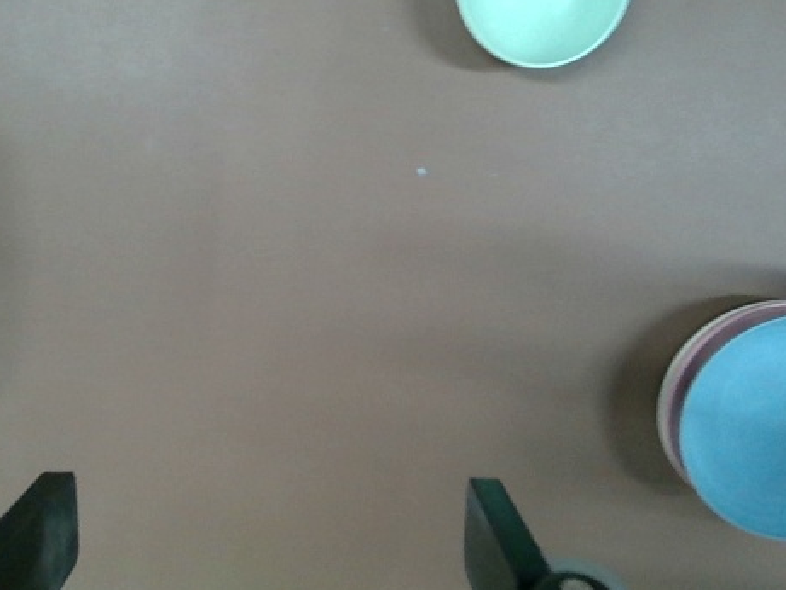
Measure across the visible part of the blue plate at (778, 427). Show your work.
Real size ~ 19.2 cm
Opposite edges: (766, 321), (766, 536)
Size in pixels = 536 - 321 = 215 px
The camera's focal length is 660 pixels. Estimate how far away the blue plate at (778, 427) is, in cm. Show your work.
Depth = focal length * real size / size in pixels = 660 * 19.2 / 215 = 58.9 cm
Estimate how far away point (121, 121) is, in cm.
58.0
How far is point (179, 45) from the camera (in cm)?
56.7
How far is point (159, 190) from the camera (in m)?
0.591
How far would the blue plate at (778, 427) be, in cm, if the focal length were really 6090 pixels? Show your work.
Depth = focal length * real size / size in pixels = 6090 * 19.2 / 215 = 543.9 cm
